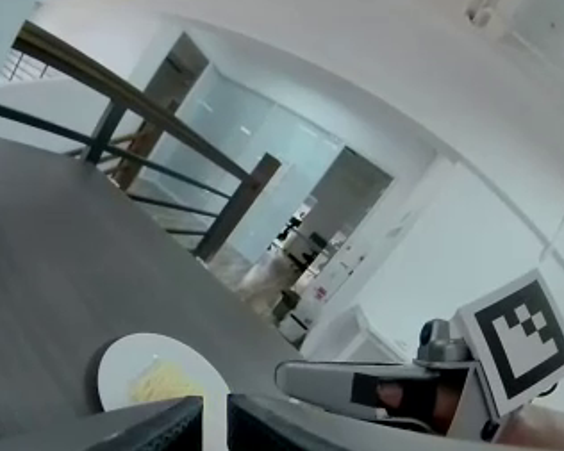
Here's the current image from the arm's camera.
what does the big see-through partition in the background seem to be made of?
glass
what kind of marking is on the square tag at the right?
a black and white blocky pattern, like a fiducial marker
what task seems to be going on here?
someone seems to be using a hand-held gripper to reach for the plate or the yellow stuff on it.
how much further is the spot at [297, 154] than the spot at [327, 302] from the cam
1.47 m
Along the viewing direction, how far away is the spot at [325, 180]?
4.45 m
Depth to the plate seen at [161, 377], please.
0.23 m
